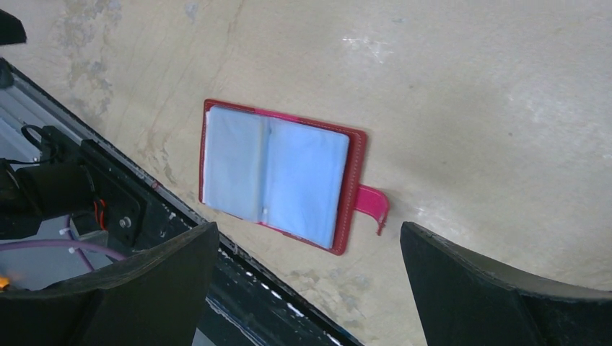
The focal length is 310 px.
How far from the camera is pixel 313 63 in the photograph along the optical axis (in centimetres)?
23.9

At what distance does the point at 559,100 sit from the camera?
0.18m

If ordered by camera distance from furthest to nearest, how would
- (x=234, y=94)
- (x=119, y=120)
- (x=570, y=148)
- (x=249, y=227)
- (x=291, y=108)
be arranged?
1. (x=119, y=120)
2. (x=249, y=227)
3. (x=234, y=94)
4. (x=291, y=108)
5. (x=570, y=148)

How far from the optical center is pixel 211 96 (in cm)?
28.9

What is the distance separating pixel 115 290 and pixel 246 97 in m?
0.22

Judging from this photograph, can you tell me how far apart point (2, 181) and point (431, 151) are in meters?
0.39

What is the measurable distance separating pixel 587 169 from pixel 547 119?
0.04 metres

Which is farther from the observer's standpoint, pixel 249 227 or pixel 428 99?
pixel 249 227

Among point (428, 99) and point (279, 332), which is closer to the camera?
point (428, 99)

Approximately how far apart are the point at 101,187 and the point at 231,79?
231 millimetres

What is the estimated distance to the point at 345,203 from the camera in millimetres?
244

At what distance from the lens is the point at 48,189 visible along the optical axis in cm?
33.5

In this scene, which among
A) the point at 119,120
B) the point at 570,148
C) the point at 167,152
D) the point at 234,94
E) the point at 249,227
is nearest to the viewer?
the point at 570,148

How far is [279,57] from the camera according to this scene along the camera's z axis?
25.1cm

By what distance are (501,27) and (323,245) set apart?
0.19 m

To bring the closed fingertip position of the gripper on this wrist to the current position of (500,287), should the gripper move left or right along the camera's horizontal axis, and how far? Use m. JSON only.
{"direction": "right", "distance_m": 0.045}

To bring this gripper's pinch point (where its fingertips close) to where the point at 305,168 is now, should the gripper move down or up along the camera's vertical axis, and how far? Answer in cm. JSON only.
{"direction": "up", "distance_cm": 3.3}

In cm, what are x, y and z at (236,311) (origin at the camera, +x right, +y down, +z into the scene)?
(-7.9, 14.1, 32.6)

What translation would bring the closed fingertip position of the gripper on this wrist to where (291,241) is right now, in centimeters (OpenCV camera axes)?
(-1.7, 3.2, 13.5)

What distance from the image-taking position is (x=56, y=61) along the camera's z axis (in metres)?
0.39

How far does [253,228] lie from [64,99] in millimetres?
315

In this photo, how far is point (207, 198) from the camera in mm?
305

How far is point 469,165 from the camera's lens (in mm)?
206

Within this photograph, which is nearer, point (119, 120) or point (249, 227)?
point (249, 227)

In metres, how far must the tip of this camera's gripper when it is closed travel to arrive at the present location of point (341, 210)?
0.10

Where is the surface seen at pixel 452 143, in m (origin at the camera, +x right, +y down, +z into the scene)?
(0.094, -0.022, 0.208)

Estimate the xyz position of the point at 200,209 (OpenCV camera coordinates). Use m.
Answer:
(-0.116, 0.033, 0.326)
